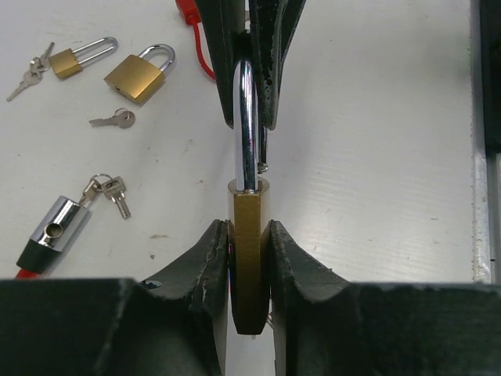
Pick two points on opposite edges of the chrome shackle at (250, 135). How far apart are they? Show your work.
Physical size ≈ 4.4 cm
Endpoints: (250, 63), (250, 191)
Size in pixels = 191 - 63 = 128 px
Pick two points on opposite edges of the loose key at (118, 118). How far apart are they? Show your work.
Physical size ≈ 3.8 cm
Endpoints: (96, 118), (135, 118)
Size in pixels = 135 - 96 = 39 px
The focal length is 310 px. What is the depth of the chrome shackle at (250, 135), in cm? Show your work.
Distance = focal length * physical size / size in pixels = 310 * 4.4 / 128 = 10.7 cm
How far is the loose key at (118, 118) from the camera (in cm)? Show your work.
Distance = focal length * physical size / size in pixels = 310 * 3.8 / 39 = 30.2 cm
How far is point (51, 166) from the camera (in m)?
0.286
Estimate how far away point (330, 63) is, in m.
0.297
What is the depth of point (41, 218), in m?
0.265
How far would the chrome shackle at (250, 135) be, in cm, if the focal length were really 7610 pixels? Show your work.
Distance = focal length * physical size / size in pixels = 7610 * 4.4 / 128 = 261.6 cm
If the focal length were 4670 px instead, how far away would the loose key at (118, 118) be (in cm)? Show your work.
Distance = focal length * physical size / size in pixels = 4670 * 3.8 / 39 = 455.0 cm
